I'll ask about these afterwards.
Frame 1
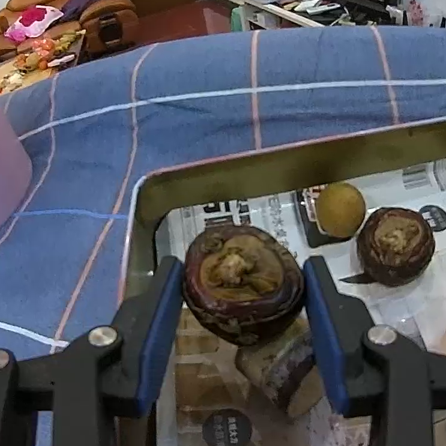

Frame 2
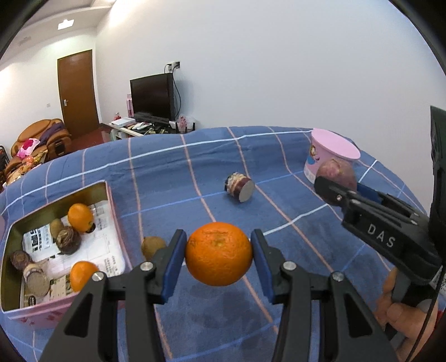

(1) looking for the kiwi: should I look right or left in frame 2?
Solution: Left
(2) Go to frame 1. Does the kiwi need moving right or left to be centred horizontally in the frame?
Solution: Left
